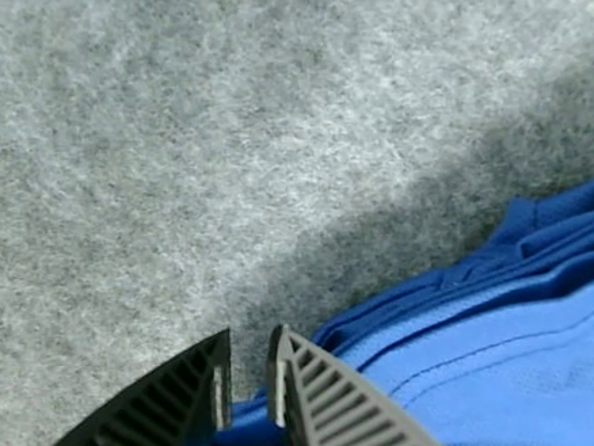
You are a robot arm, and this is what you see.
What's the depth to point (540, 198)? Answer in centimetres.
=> Somewhere near 16.6 centimeters.
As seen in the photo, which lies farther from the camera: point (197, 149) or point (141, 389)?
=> Looks like point (197, 149).
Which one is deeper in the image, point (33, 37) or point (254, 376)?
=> The more distant is point (254, 376).
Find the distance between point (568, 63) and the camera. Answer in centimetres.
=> Close to 15.8 centimeters.
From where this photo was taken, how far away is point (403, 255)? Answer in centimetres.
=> Point (403, 255) sits about 16.8 centimeters away.
